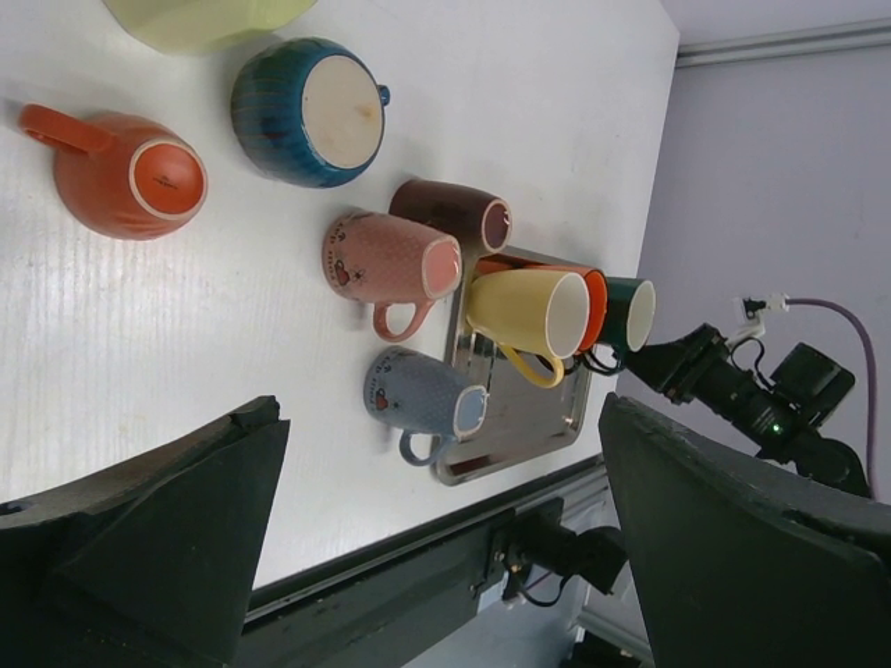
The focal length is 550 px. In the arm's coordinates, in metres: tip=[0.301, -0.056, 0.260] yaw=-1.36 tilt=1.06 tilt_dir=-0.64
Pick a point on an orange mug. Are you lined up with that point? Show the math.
Orange mug: pixel (131, 180)
Where the gripper would land, going straight down: (85, 302)
Error right in the picture ~ 0.008 m
Error up in the picture ~ 0.062 m
Picture right, in the arm's axes = (cos(yaw), sin(yaw)) = (cos(-1.36), sin(-1.36)) = (0.209, -0.978)
Picture up, in the arm's axes = (-sin(yaw), cos(yaw)) = (0.978, 0.209)
Move = error right * picture right + error up * picture up = 0.008 * (0.209, -0.978) + 0.062 * (0.978, 0.209) = (0.062, 0.005) m
Target = tip + move = (0.301, -0.056) + (0.062, 0.005) = (0.363, -0.051) m
Length of the move = sqrt(0.062**2 + 0.005**2) = 0.062 m
Lined up (within 0.02 m)? 0.062 >= 0.02, so no
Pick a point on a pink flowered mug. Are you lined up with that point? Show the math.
Pink flowered mug: pixel (384, 260)
Where the gripper would land, going straight down: (85, 302)
Error right in the picture ~ 0.162 m
Error up in the picture ~ 0.009 m
Picture right, in the arm's axes = (cos(yaw), sin(yaw)) = (cos(-1.36), sin(-1.36)) = (0.209, -0.978)
Picture up, in the arm's axes = (-sin(yaw), cos(yaw)) = (0.978, 0.209)
Move = error right * picture right + error up * picture up = 0.162 * (0.209, -0.978) + 0.009 * (0.978, 0.209) = (0.043, -0.157) m
Target = tip + move = (0.301, -0.056) + (0.043, -0.157) = (0.344, -0.213) m
Length of the move = sqrt(0.043**2 + (-0.157)**2) = 0.163 m
Lined up (within 0.02 m)? 0.163 >= 0.02, so no
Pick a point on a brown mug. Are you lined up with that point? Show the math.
Brown mug: pixel (462, 212)
Where the gripper would land, going straight down: (85, 302)
Error right in the picture ~ 0.235 m
Error up in the picture ~ 0.040 m
Picture right, in the arm's axes = (cos(yaw), sin(yaw)) = (cos(-1.36), sin(-1.36)) = (0.209, -0.978)
Picture up, in the arm's axes = (-sin(yaw), cos(yaw)) = (0.978, 0.209)
Move = error right * picture right + error up * picture up = 0.235 * (0.209, -0.978) + 0.040 * (0.978, 0.209) = (0.088, -0.221) m
Target = tip + move = (0.301, -0.056) + (0.088, -0.221) = (0.389, -0.277) m
Length of the move = sqrt(0.088**2 + (-0.221)**2) = 0.238 m
Lined up (within 0.02 m)? 0.238 >= 0.02, so no
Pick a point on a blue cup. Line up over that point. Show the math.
Blue cup: pixel (308, 100)
Where the gripper would land, going straight down: (85, 302)
Error right in the picture ~ 0.101 m
Error up in the picture ~ 0.104 m
Picture right, in the arm's axes = (cos(yaw), sin(yaw)) = (cos(-1.36), sin(-1.36)) = (0.209, -0.978)
Picture up, in the arm's axes = (-sin(yaw), cos(yaw)) = (0.978, 0.209)
Move = error right * picture right + error up * picture up = 0.101 * (0.209, -0.978) + 0.104 * (0.978, 0.209) = (0.123, -0.077) m
Target = tip + move = (0.301, -0.056) + (0.123, -0.077) = (0.424, -0.133) m
Length of the move = sqrt(0.123**2 + (-0.077)**2) = 0.145 m
Lined up before moving (within 0.02 m)? 0.145 >= 0.02, so no
